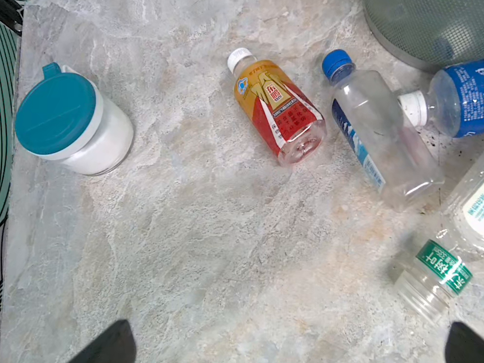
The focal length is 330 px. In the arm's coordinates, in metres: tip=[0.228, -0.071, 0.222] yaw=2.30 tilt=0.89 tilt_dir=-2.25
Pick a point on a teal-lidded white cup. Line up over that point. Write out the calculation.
Teal-lidded white cup: pixel (71, 126)
Going straight down, the gripper lands at: (331, 312)
Offset right in the picture ≈ -0.235 m
Offset up in the picture ≈ 0.155 m
Picture right, in the arm's axes = (cos(yaw), sin(yaw)) = (cos(2.30), sin(2.30)) = (-0.666, 0.746)
Picture up, in the arm's axes = (-sin(yaw), cos(yaw)) = (-0.746, -0.666)
Move = offset right × picture right + offset up × picture up = -0.235 × (-0.666, 0.746) + 0.155 × (-0.746, -0.666) = (0.041, -0.279) m
New position = tip + move = (0.228, -0.071) + (0.041, -0.279) = (0.269, -0.350) m
Distance to move = √(0.041² + (-0.279)²) = 0.282 m
Lined up before moving (within 0.02 m)? 0.282 ≥ 0.02, so no
